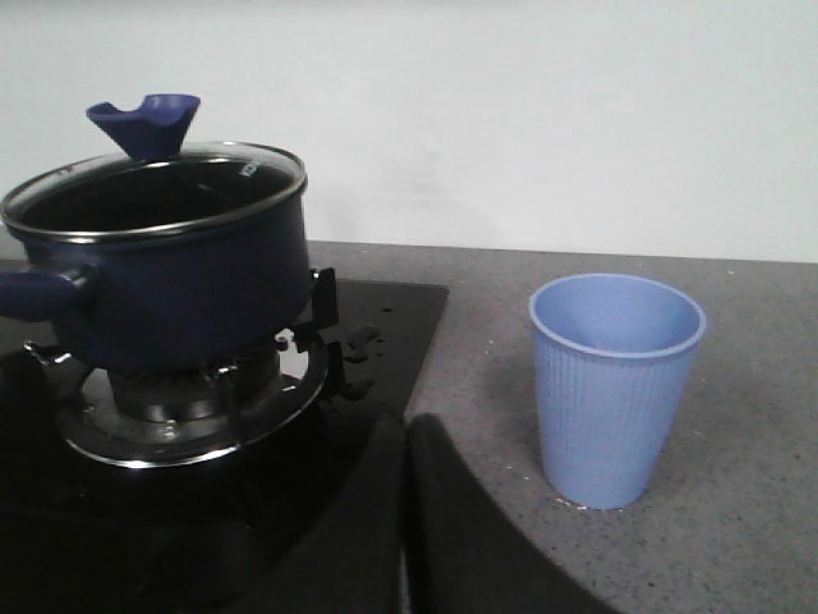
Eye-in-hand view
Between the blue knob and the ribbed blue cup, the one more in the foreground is the ribbed blue cup.
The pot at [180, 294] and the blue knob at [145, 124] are 9.7 centimetres apart.
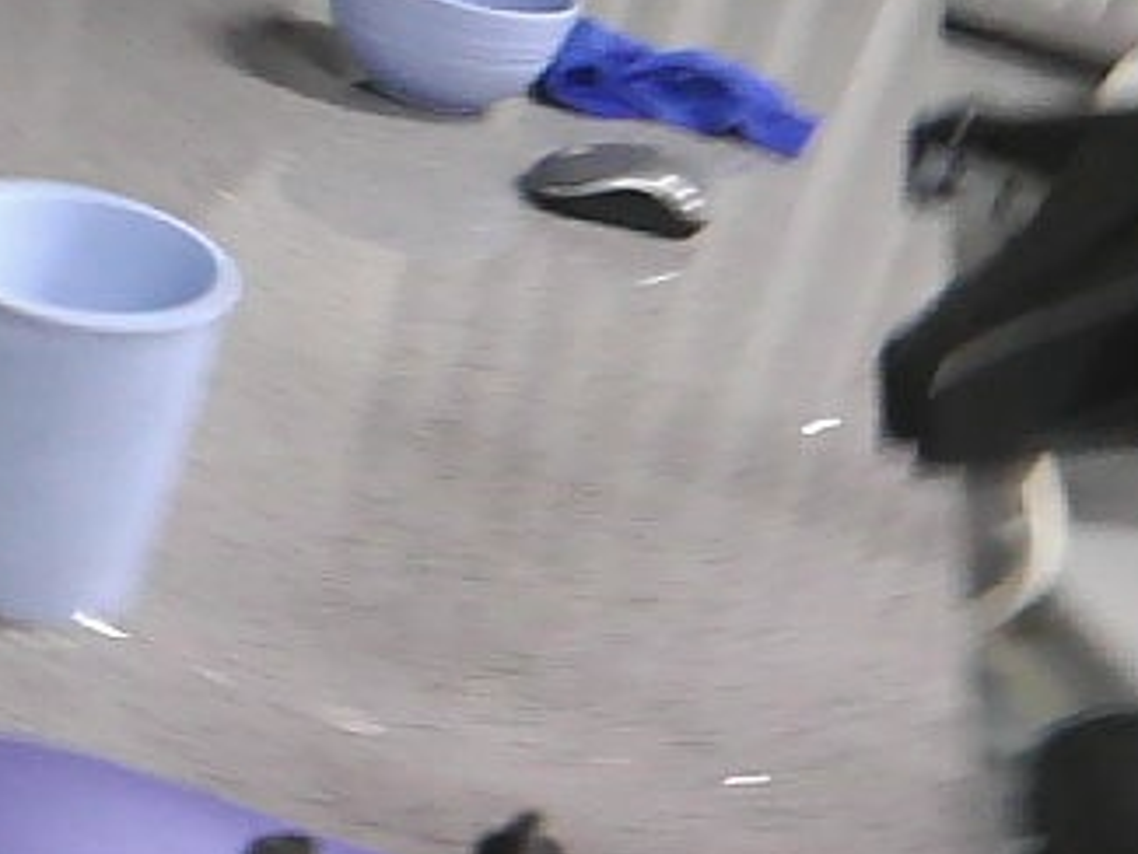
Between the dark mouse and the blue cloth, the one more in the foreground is the dark mouse.
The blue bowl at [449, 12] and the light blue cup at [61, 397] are 55.1 centimetres apart.
